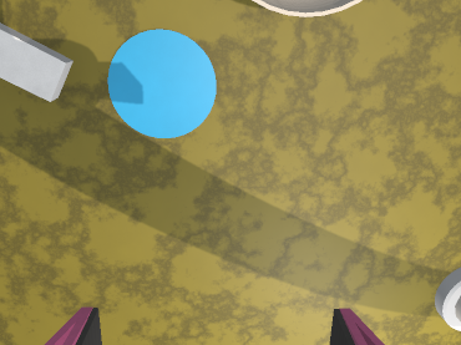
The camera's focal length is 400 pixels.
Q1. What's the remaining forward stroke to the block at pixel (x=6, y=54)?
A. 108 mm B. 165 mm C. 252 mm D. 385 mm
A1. C. 252 mm

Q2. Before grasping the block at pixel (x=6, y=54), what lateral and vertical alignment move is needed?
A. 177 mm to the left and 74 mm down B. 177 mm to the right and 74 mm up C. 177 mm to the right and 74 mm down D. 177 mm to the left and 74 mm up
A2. D. 177 mm to the left and 74 mm up

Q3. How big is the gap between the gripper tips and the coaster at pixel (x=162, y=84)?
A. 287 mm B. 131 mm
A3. A. 287 mm

